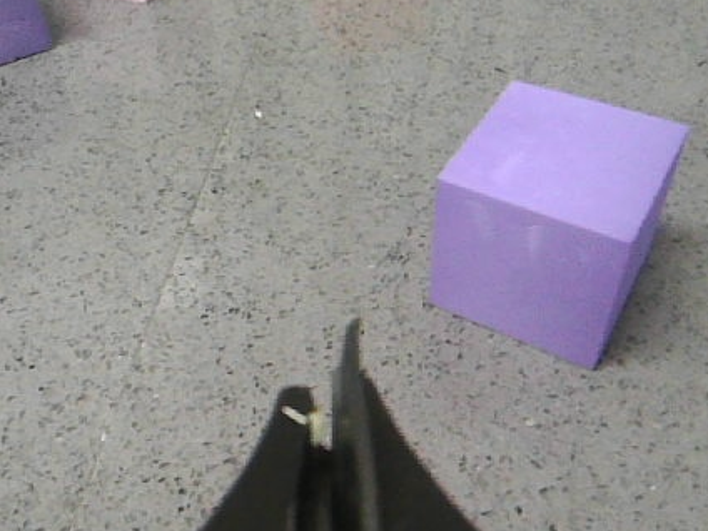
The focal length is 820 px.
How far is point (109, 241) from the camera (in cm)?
32.4
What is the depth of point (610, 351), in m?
0.274
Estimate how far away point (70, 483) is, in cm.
25.0
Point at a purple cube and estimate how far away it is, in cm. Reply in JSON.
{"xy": [555, 189], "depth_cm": 24.4}
